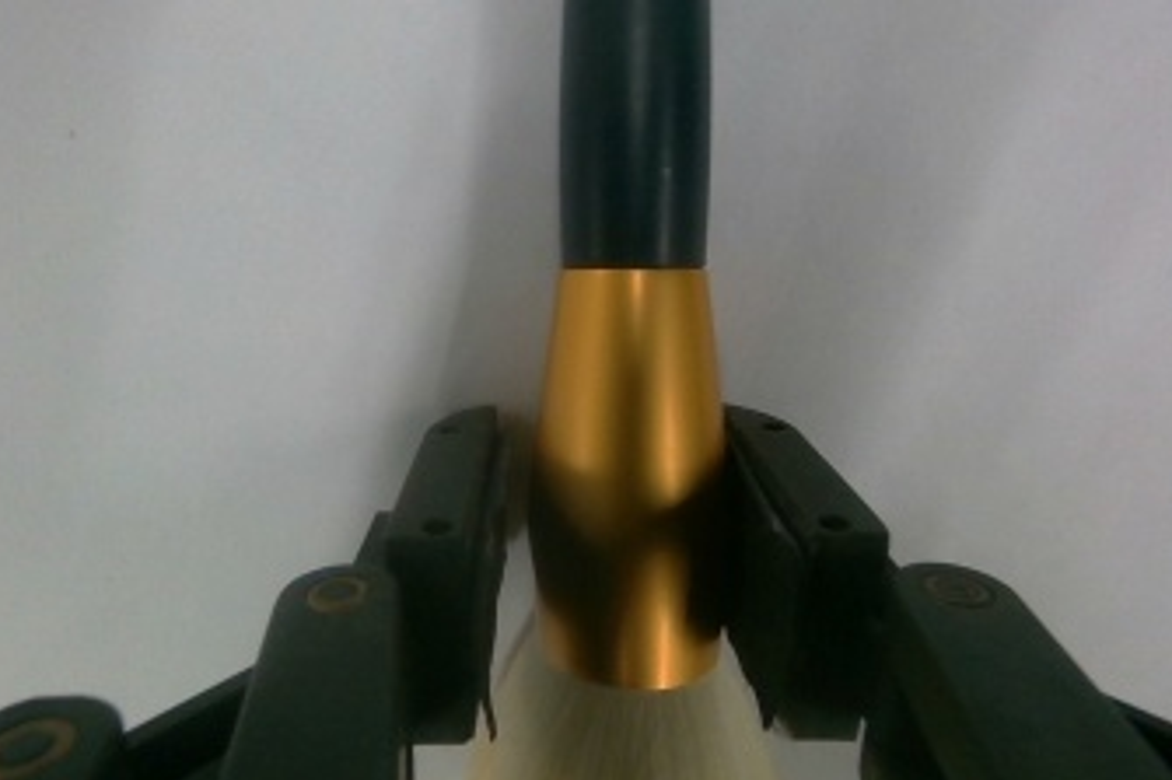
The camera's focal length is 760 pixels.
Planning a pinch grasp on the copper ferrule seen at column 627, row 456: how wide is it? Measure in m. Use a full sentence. To fit around the copper ferrule seen at column 627, row 456, the fingers should spread 0.019 m.
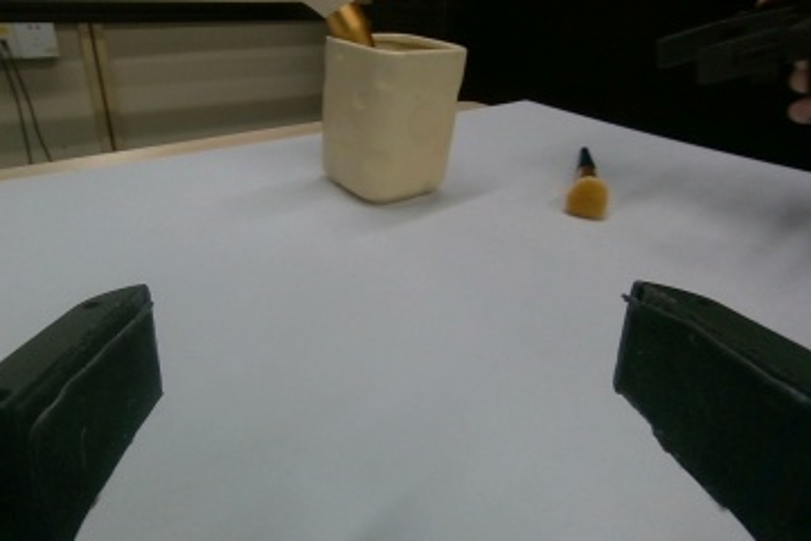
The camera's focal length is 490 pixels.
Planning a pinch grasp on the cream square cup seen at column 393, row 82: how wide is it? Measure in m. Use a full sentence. To fit around the cream square cup seen at column 393, row 82, the fingers should spread 0.097 m.
